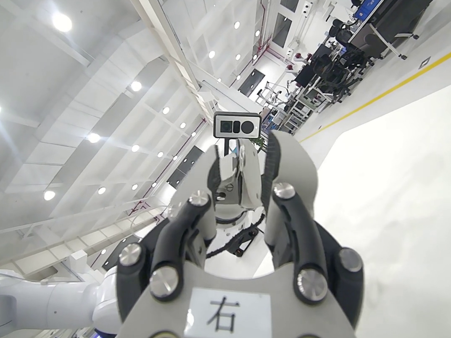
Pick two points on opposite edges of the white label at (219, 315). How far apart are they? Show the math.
Physical size ≈ 2.2 cm
Edges: (188, 312), (271, 320)
Size in pixels = sqrt((271 - 188)^2 + (320 - 312)^2) = 83 px
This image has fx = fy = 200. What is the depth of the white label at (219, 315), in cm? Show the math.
Depth = focal length * physical size / size in pixels = 200 * 2.2 / 83 = 5.3 cm
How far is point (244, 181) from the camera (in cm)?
22.3
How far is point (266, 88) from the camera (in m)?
6.563
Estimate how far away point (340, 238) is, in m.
0.350
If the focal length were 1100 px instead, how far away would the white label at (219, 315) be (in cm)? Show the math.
Depth = focal length * physical size / size in pixels = 1100 * 2.2 / 83 = 29.2 cm
